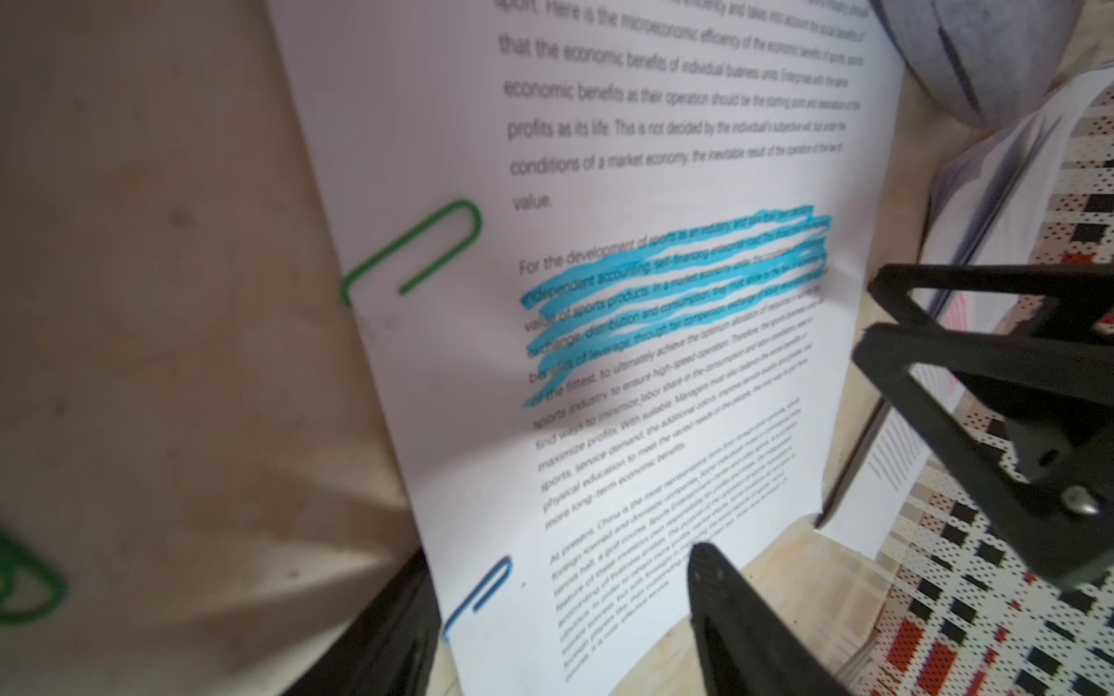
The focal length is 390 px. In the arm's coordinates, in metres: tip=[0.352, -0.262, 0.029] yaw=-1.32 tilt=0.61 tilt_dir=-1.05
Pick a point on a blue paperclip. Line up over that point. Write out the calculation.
Blue paperclip: pixel (505, 561)
Spot straight below the gripper: (526, 518)
Gap right in the image ≈ -0.007 m
Gap up in the image ≈ -0.011 m
Image right, in the arm's axes = (cos(yaw), sin(yaw)) = (cos(-1.32), sin(-1.32)) = (0.248, -0.969)
Image up, in the arm's axes = (-sin(yaw), cos(yaw)) = (0.969, 0.248)
Move = gap right * image right + gap up * image up = -0.007 * (0.248, -0.969) + (-0.011) * (0.969, 0.248) = (-0.012, 0.004) m
Target = tip + move = (0.352, -0.262) + (-0.012, 0.004) = (0.340, -0.258) m
Distance to move = sqrt((-0.012)^2 + 0.004^2) = 0.013 m
Lined up already (within 0.02 m)? 0.013 < 0.02, so yes
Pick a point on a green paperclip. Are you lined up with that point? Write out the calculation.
Green paperclip: pixel (431, 221)
Spot straight below the gripper: (526, 518)
Gap right in the image ≈ -0.020 m
Gap up in the image ≈ 0.075 m
Image right, in the arm's axes = (cos(yaw), sin(yaw)) = (cos(-1.32), sin(-1.32)) = (0.248, -0.969)
Image up, in the arm's axes = (-sin(yaw), cos(yaw)) = (0.969, 0.248)
Move = gap right * image right + gap up * image up = -0.020 * (0.248, -0.969) + 0.075 * (0.969, 0.248) = (0.068, 0.038) m
Target = tip + move = (0.352, -0.262) + (0.068, 0.038) = (0.420, -0.224) m
Distance to move = sqrt(0.068^2 + 0.038^2) = 0.078 m
Lined up (within 0.02 m)? 0.078 >= 0.02, so no
